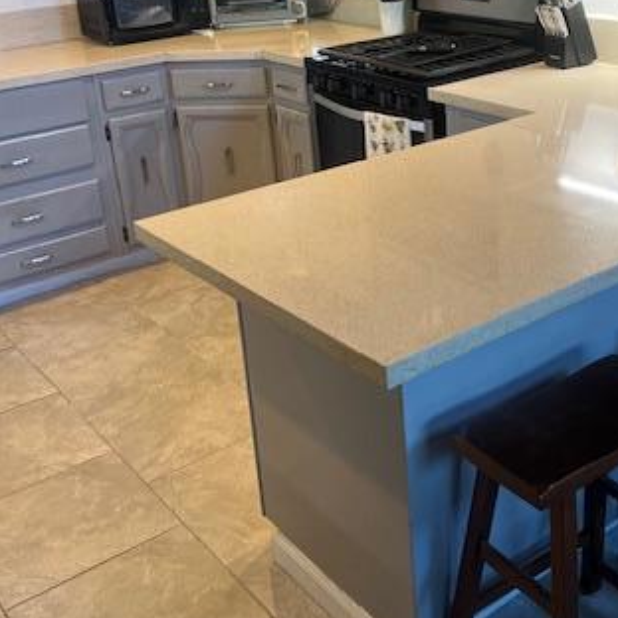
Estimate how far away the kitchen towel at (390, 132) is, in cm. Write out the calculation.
Endpoints: (364, 135), (412, 135)
Physical size: about 16.8 cm
Size in pixels = 412 - 364 = 48 px
Focal length: about 930 px
Distance from the camera = focal length * physical size / size in pixels = 930 * 16.8 / 48 = 325.5 cm
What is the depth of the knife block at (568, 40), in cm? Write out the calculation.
Endpoints: (570, 2), (570, 68)
Physical size: about 22.5 cm
Size in pixels = 68 - 2 = 66 px
Distance from the camera = focal length * physical size / size in pixels = 930 * 22.5 / 66 = 317.0 cm
